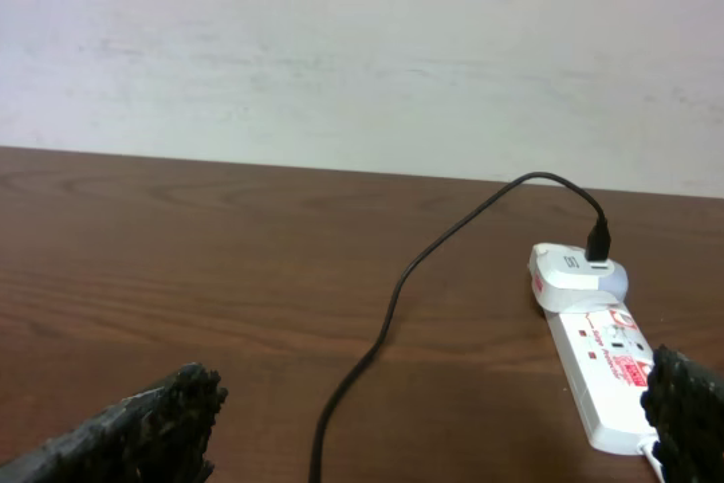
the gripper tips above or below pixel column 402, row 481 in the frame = above
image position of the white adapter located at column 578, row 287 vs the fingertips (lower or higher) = higher
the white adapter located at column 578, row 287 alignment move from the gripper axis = 0.120 m to the right; 0.099 m down
